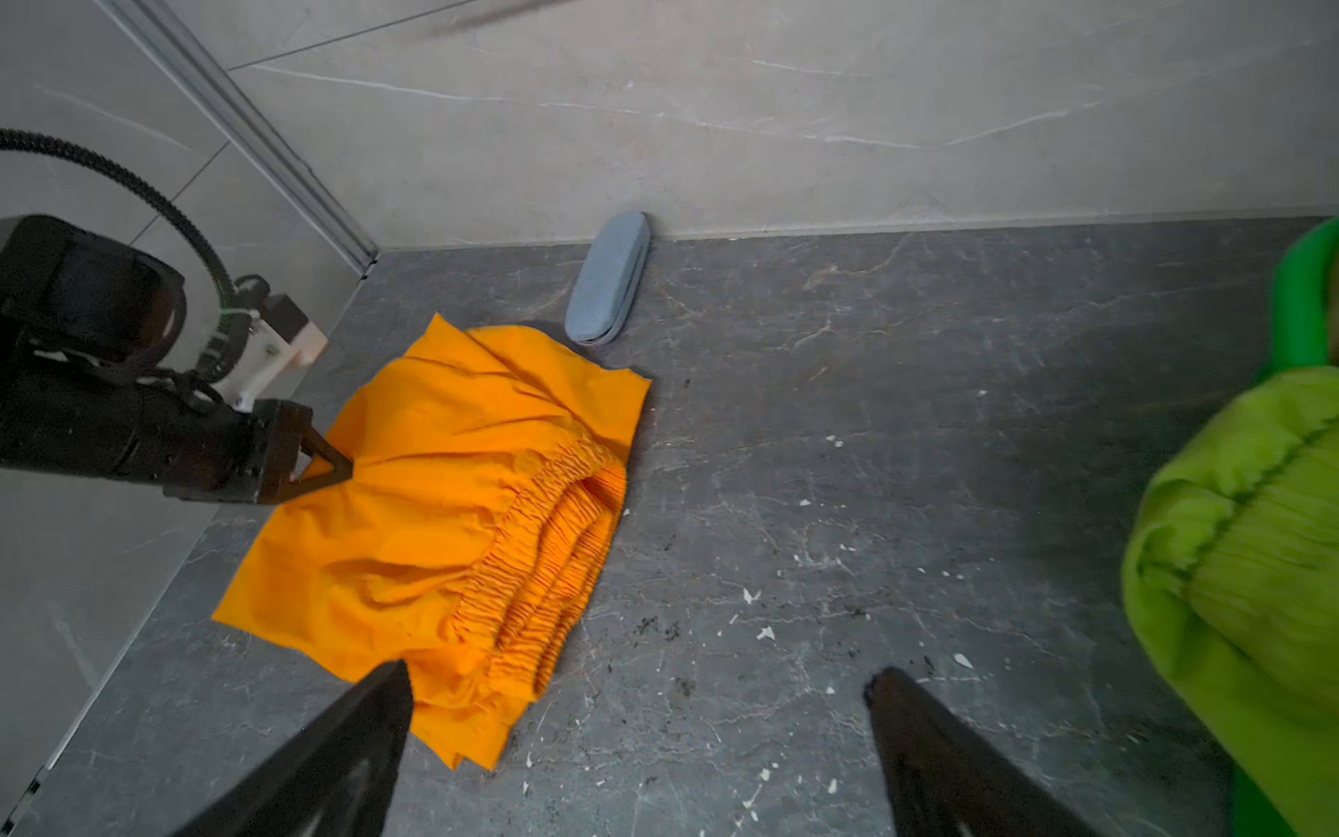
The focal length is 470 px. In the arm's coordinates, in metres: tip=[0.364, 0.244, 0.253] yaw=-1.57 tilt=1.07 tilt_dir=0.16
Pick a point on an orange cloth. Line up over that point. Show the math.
Orange cloth: at (439, 562)
Where the gripper would land: (743, 724)
Gap right in the image ~ -0.219 m
Gap up in the image ~ 0.103 m
Image right, in the arm's axes = (cos(yaw), sin(yaw)) = (cos(-1.57), sin(-1.57)) = (0.001, -1.000)
Image up, in the arm's axes = (-sin(yaw), cos(yaw)) = (1.000, 0.001)
Move = gap right * image right + gap up * image up = -0.219 * (0.001, -1.000) + 0.103 * (1.000, 0.001) = (0.103, 0.219) m
New position = tip + move = (0.364, 0.244) + (0.103, 0.219) = (0.467, 0.463) m
Distance to move = sqrt(0.103**2 + 0.219**2) = 0.242 m
Lined up before the move (within 0.02 m)? 0.242 >= 0.02, so no
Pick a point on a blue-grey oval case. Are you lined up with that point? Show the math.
Blue-grey oval case: at (611, 271)
Where the gripper would land: (743, 724)
Gap right in the image ~ -0.084 m
Gap up in the image ~ 0.364 m
Image right, in the arm's axes = (cos(yaw), sin(yaw)) = (cos(-1.57), sin(-1.57)) = (0.001, -1.000)
Image up, in the arm's axes = (-sin(yaw), cos(yaw)) = (1.000, 0.001)
Move = gap right * image right + gap up * image up = -0.084 * (0.001, -1.000) + 0.364 * (1.000, 0.001) = (0.364, 0.084) m
New position = tip + move = (0.364, 0.244) + (0.364, 0.084) = (0.728, 0.328) m
Distance to move = sqrt(0.364**2 + 0.084**2) = 0.374 m
Lined up (within 0.02 m)? 0.374 >= 0.02, so no
